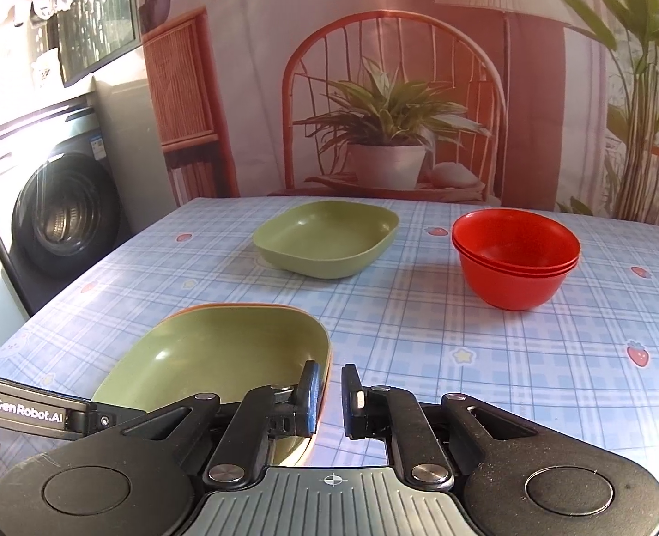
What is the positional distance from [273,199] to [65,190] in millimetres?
1075

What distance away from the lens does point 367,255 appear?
0.322 m

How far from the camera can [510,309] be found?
0.862 ft

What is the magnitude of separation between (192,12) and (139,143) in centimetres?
79.0

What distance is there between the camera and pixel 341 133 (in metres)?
0.609

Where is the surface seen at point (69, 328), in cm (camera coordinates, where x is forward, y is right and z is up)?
(31.2, -30.1, -6.5)

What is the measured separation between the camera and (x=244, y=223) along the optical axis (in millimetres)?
499

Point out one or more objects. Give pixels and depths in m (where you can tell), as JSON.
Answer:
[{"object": "green plate", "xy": [216, 351], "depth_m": 0.210}, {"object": "orange plate", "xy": [243, 306]}, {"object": "washing machine", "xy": [68, 217], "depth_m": 1.126}]

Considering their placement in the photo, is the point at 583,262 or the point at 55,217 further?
the point at 55,217

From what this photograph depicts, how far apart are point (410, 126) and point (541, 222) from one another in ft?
1.146

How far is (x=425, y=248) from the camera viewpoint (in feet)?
1.249

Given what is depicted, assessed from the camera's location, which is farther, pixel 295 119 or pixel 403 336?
pixel 295 119

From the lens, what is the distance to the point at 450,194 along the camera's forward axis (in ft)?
2.003

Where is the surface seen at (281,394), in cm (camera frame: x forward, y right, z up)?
(9.4, -1.4, -3.6)

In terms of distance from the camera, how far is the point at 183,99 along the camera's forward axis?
0.641 metres

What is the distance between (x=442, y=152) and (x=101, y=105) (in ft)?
4.483

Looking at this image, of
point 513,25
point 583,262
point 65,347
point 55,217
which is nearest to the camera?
point 65,347

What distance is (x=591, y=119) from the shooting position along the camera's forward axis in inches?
17.50
